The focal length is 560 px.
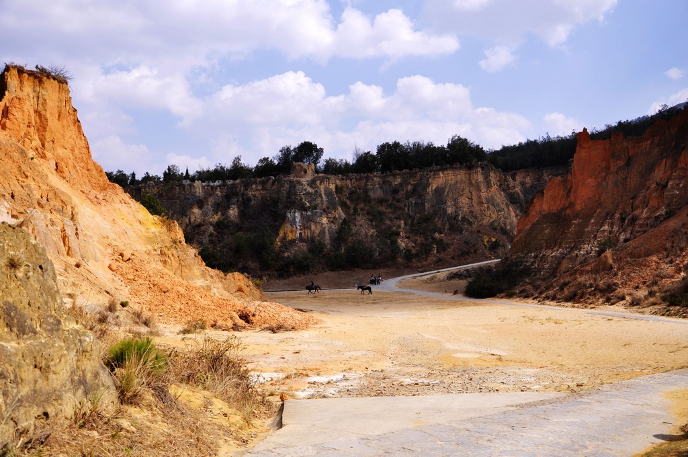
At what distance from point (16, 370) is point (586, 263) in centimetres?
2843

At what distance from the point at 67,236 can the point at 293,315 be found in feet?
26.3

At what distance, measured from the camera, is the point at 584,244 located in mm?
31094

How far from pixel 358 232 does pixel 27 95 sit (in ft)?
156

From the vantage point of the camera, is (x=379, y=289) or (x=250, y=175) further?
(x=250, y=175)

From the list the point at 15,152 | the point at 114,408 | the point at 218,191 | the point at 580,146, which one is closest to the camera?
the point at 114,408

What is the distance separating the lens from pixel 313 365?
12.5 metres

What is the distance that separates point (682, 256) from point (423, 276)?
29.7 m

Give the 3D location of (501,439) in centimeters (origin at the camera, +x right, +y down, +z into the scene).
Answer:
(178, 239, 630)

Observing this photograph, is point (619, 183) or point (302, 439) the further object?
point (619, 183)

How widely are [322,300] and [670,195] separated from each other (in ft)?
69.9

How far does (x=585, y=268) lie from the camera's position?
28.0 metres

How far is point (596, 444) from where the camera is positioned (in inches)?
245

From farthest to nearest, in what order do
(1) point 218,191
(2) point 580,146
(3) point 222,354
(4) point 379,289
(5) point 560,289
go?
(1) point 218,191 > (4) point 379,289 > (2) point 580,146 > (5) point 560,289 > (3) point 222,354

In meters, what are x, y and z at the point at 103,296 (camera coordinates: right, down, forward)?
(-6.54, 1.83, 15.16)

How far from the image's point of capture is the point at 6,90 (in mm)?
18562

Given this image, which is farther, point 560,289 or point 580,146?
point 580,146

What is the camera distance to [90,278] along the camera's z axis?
51.0 ft

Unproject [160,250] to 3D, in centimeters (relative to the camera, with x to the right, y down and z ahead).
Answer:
(-688, 82, 2091)

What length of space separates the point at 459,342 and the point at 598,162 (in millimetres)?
23147

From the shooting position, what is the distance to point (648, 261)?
976 inches

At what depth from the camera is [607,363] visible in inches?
509

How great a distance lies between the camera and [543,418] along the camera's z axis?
285 inches
